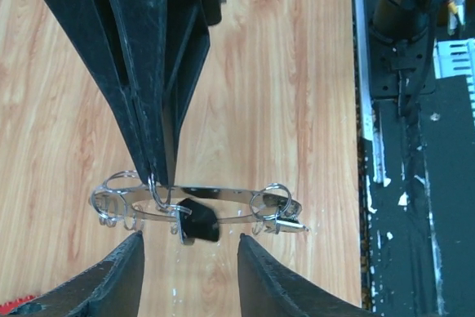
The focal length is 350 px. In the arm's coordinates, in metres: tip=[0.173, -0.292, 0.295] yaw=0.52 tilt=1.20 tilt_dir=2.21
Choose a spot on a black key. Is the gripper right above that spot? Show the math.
Black key: at (198, 222)
Where the gripper would land: (259, 283)
Offset right in the picture ≈ -0.006 m
Offset up in the picture ≈ 0.016 m
Picture right, in the arm's axes = (cos(yaw), sin(yaw)) = (cos(0.52), sin(0.52)) = (0.868, 0.497)
Picture up, in the arm's axes = (-sin(yaw), cos(yaw)) = (-0.497, 0.868)
Move = offset right × picture right + offset up × picture up = -0.006 × (0.868, 0.497) + 0.016 × (-0.497, 0.868) = (-0.013, 0.011) m
New position = tip + move = (0.173, -0.292) + (-0.013, 0.011) = (0.160, -0.281) m
Distance to move = √((-0.013)² + 0.011²) = 0.017 m
Lined up (within 0.02 m)? 0.017 < 0.02, so yes
